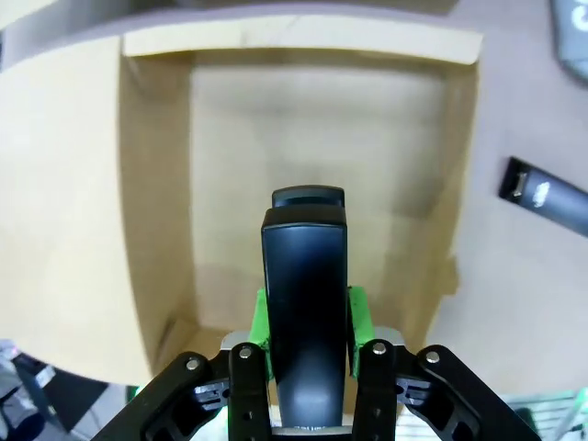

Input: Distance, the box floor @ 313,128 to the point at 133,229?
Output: 13.6 cm
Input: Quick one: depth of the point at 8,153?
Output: 17.2 cm
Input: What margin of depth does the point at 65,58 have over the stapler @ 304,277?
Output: 4.3 cm
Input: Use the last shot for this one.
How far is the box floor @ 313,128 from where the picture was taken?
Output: 22.3 cm
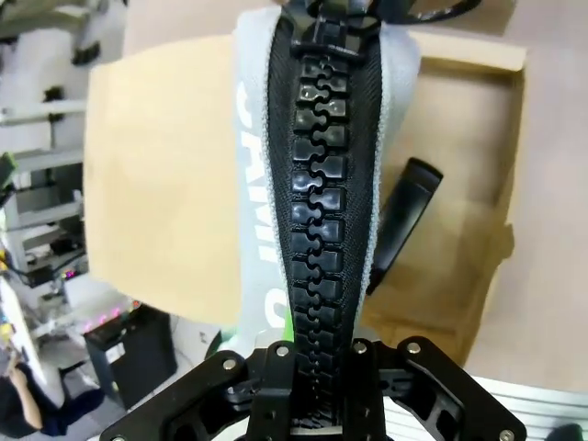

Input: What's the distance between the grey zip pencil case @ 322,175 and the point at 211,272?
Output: 21.5 cm
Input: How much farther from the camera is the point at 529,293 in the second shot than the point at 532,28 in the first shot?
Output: 7.8 cm
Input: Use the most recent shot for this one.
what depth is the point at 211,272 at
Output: 27.4 cm
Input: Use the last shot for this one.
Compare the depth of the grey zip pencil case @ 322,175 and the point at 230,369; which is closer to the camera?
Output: The grey zip pencil case @ 322,175
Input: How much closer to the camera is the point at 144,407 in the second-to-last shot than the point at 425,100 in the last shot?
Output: 16.2 cm
